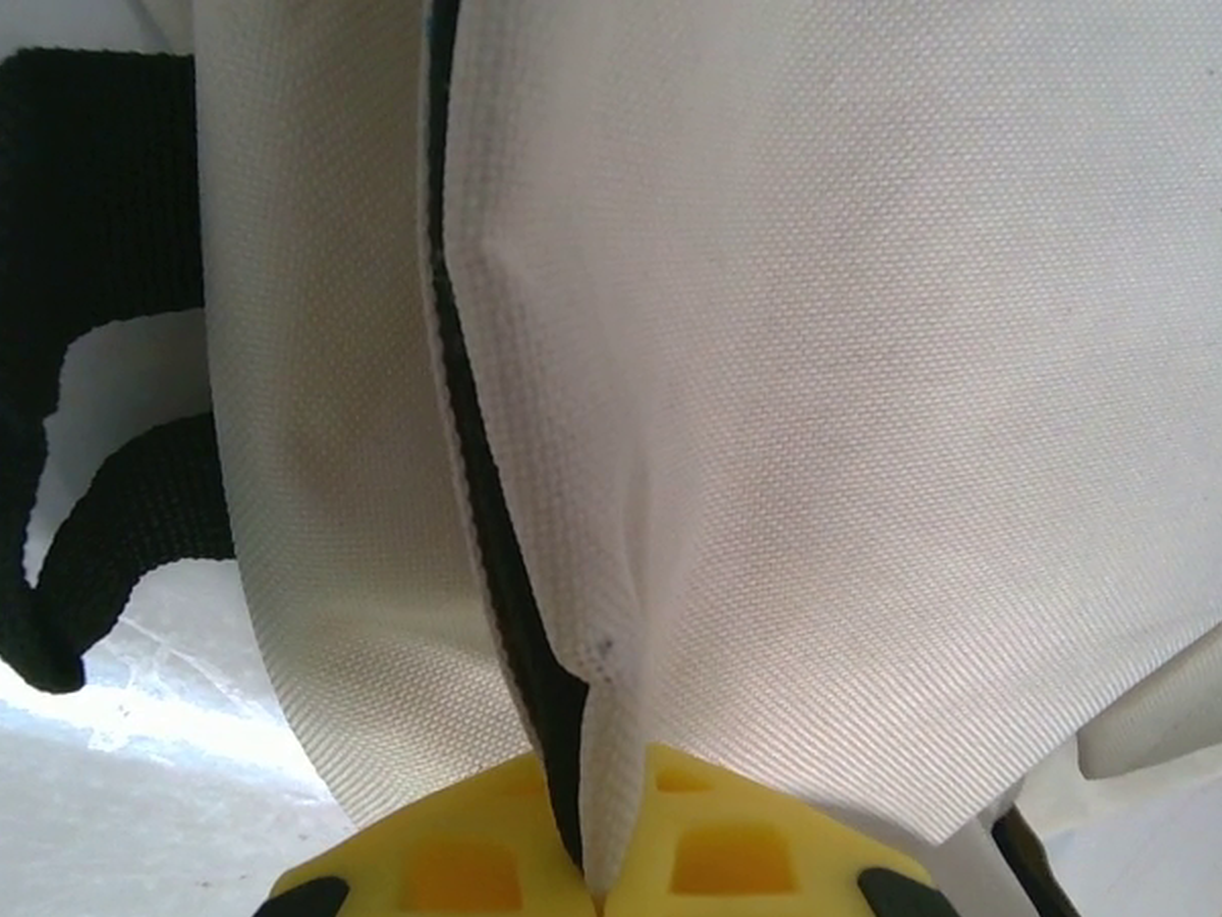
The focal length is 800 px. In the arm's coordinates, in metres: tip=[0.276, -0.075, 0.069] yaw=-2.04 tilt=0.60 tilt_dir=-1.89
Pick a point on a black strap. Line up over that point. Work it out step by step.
Black strap: pixel (88, 182)
Going straight down, the gripper lands at: (527, 709)
Gap right in the image: about -0.036 m
Gap up in the image: about 0.067 m
Image right, in the arm's axes = (cos(yaw), sin(yaw)) = (cos(-2.04), sin(-2.04)) = (-0.452, -0.892)
Image up, in the arm's axes = (-sin(yaw), cos(yaw)) = (0.892, -0.452)
Move = gap right * image right + gap up * image up = -0.036 * (-0.452, -0.892) + 0.067 * (0.892, -0.452) = (0.076, 0.002) m
New position = tip + move = (0.276, -0.075) + (0.076, 0.002) = (0.352, -0.073) m
Distance to move = sqrt(0.076^2 + 0.002^2) = 0.076 m
Lined up to begin with (within 0.02 m)? 0.076 >= 0.02, so no
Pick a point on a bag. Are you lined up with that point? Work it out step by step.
Bag: pixel (732, 386)
Going straight down, the gripper lands at: (527, 709)
Gap right in the image: about 0.034 m
Gap up in the image: about 0.040 m
Image right, in the arm's axes = (cos(yaw), sin(yaw)) = (cos(-2.04), sin(-2.04)) = (-0.452, -0.892)
Image up, in the arm's axes = (-sin(yaw), cos(yaw)) = (0.892, -0.452)
Move = gap right * image right + gap up * image up = 0.034 * (-0.452, -0.892) + 0.040 * (0.892, -0.452) = (0.020, -0.048) m
New position = tip + move = (0.276, -0.075) + (0.020, -0.048) = (0.296, -0.123) m
Distance to move = sqrt(0.020^2 + (-0.048)^2) = 0.052 m
Lined up (within 0.02 m)? 0.052 >= 0.02, so no
